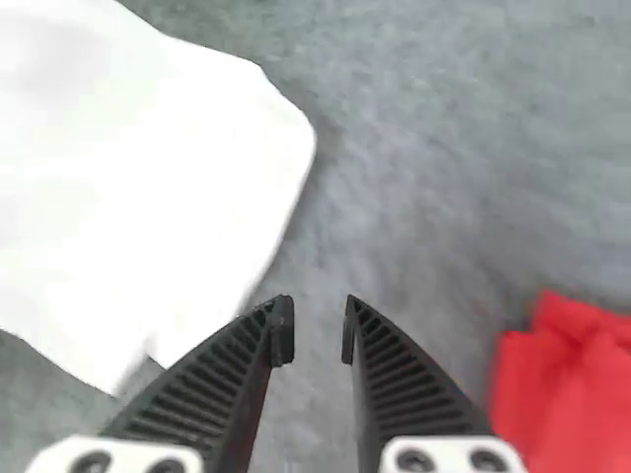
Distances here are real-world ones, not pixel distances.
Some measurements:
Q: Can you measure the spot at pixel [374, 242] to the spot at pixel [236, 291]? Tell me briefly.
A: Straight line: 7.3 centimeters.
Q: Could you estimate how far the spot at pixel [374, 242] is from the camera? Tell me briefly.
A: It's roughly 22.7 centimeters from the lens.
Q: Now find how far the spot at pixel [155, 301] is from the spot at pixel [275, 306]. Tell me briefly.
A: Estimated: 10.9 centimeters.
Q: how far away is the spot at pixel [306, 80] from the camera in this shot
Tell me briefly.
A: 22.4 centimeters from the camera.
Q: What distance separates the spot at pixel [69, 160] from the camera? Tell me briefly.
A: The depth is 20.7 centimeters.
